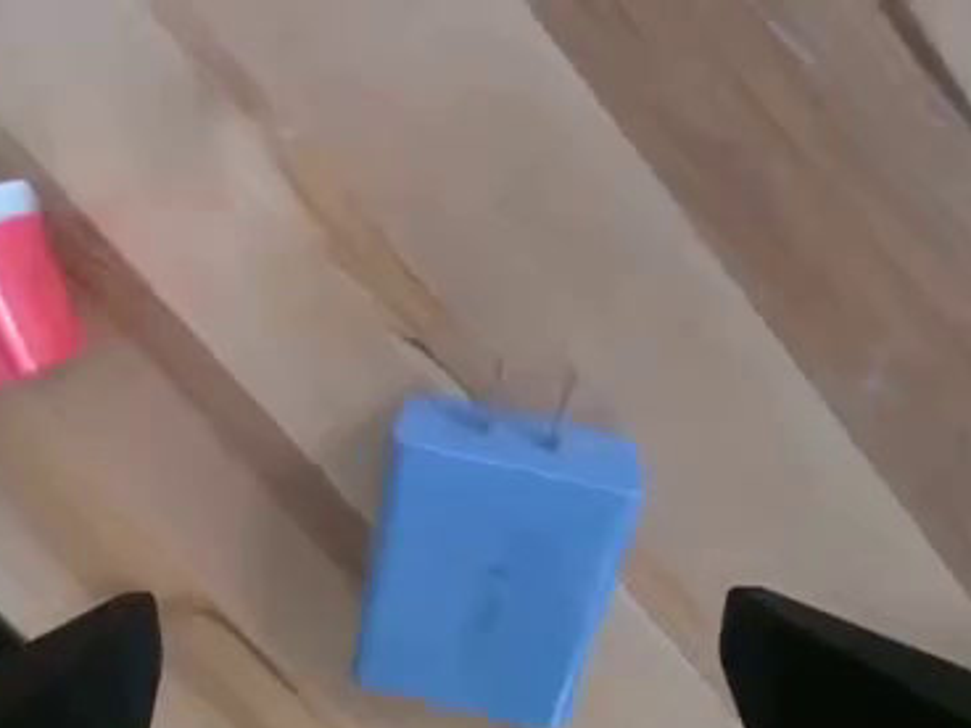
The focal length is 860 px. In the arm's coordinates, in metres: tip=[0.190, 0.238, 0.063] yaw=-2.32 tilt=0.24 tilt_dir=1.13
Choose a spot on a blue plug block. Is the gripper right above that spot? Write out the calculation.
Blue plug block: pixel (510, 513)
Where the gripper would land: (498, 479)
Error right in the picture: about 0.003 m
Error up in the picture: about -0.006 m
Picture right, in the arm's axes = (cos(yaw), sin(yaw)) = (cos(-2.32), sin(-2.32)) = (-0.681, -0.732)
Picture up, in the arm's axes = (-sin(yaw), cos(yaw)) = (0.732, -0.681)
Move = error right * picture right + error up * picture up = 0.003 * (-0.681, -0.732) + (-0.006) * (0.732, -0.681) = (-0.006, 0.002) m
Goal = tip + move = (0.190, 0.238) + (-0.006, 0.002) = (0.184, 0.240) m
Length of the move = sqrt((-0.006)^2 + 0.002^2) = 0.006 m
Lined up (within 0.02 m)? 0.006 < 0.02, so yes
